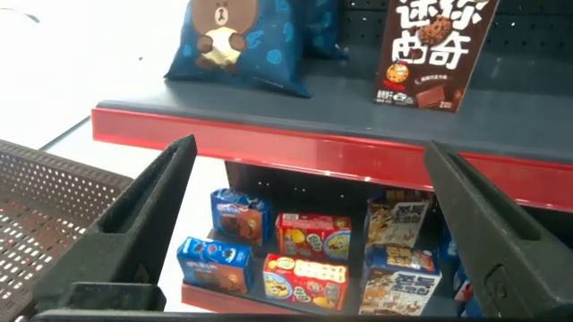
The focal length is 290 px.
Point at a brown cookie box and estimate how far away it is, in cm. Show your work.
Location: (432, 49)
Edges: (383, 42), (477, 58)
Size in the image = √((477 − 383)² + (58 − 42)²) = 95 px
Real size ≈ 9.1 cm
Depth = focal length × real size ÷ size in the image = 290 × 9.1 ÷ 95 = 27.8 cm
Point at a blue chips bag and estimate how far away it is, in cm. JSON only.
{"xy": [237, 40], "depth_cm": 33.3}
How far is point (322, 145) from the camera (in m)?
0.300
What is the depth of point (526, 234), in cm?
8.0
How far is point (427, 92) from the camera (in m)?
0.315
